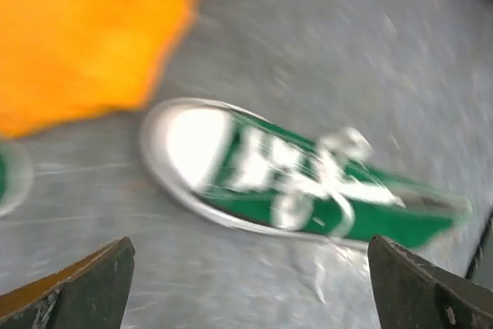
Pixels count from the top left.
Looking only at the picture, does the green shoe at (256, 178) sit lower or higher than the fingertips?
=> Higher
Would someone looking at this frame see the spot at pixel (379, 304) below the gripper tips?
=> Yes
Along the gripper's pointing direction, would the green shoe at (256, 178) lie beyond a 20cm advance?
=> No
